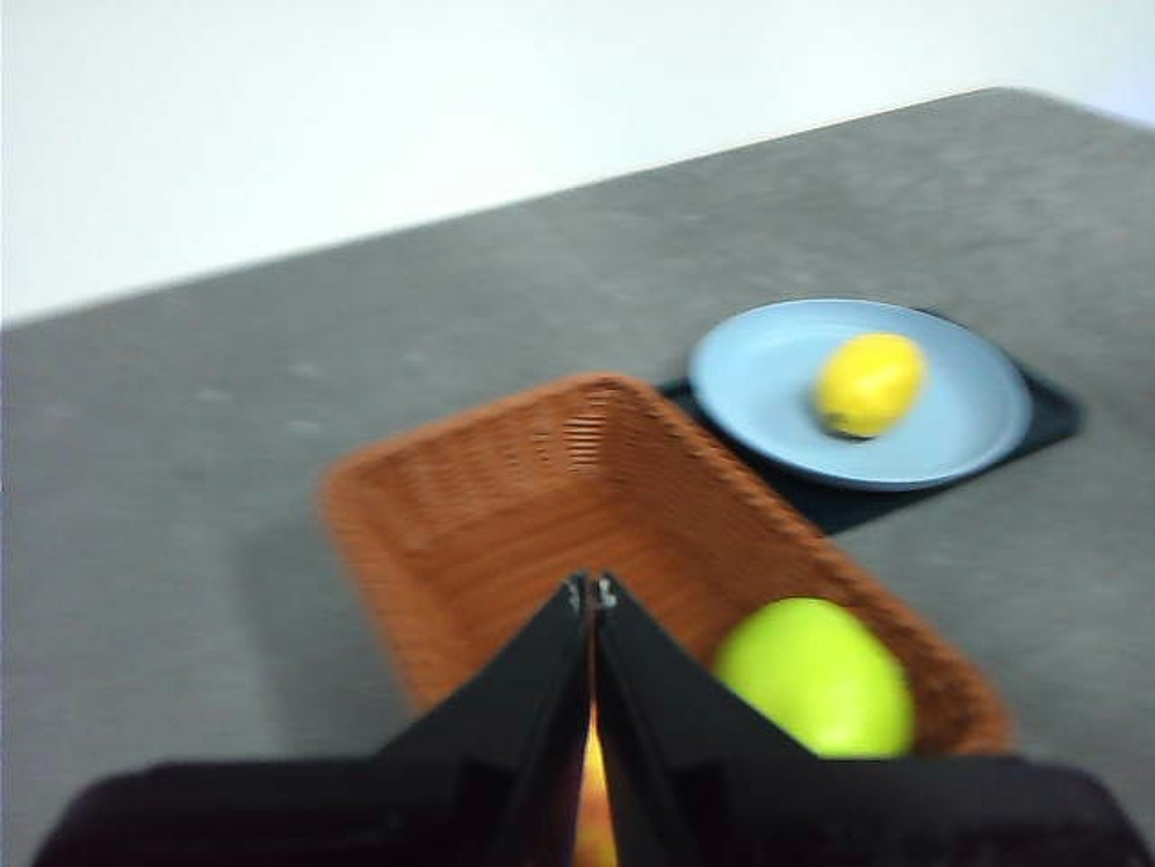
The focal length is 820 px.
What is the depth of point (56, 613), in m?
0.44
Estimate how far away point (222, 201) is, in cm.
70.4
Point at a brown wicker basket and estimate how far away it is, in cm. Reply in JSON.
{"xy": [462, 515], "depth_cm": 46.6}
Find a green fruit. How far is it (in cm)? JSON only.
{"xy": [803, 660], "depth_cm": 30.6}
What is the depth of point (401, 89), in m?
0.72
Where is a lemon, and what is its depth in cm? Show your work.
Pixel: (872, 378)
Endpoints: (826, 426), (912, 340)
Size in pixels = sqrt((912 - 826)^2 + (426 - 340)^2) = 122 px
Real size: about 7.4 cm
Distance = focal length * real size / size in pixels = 820 * 7.4 / 122 = 49.7 cm
